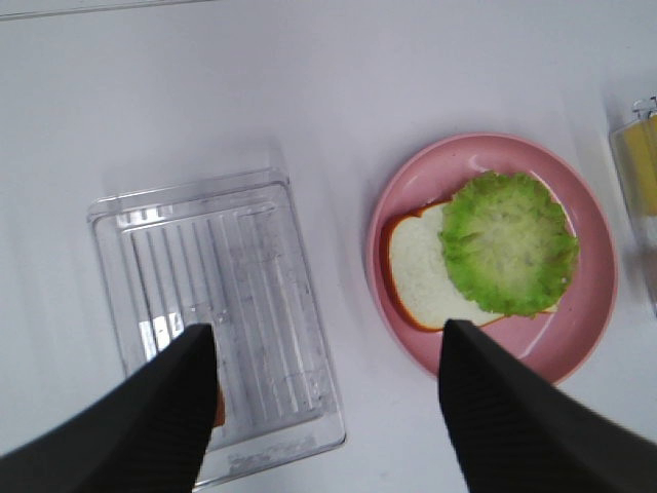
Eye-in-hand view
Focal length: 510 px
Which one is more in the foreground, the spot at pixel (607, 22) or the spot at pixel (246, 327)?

The spot at pixel (246, 327).

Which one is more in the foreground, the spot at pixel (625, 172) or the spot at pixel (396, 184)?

The spot at pixel (396, 184).

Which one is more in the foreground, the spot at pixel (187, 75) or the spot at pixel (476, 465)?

The spot at pixel (476, 465).

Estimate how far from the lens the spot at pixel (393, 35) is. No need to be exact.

43cm.

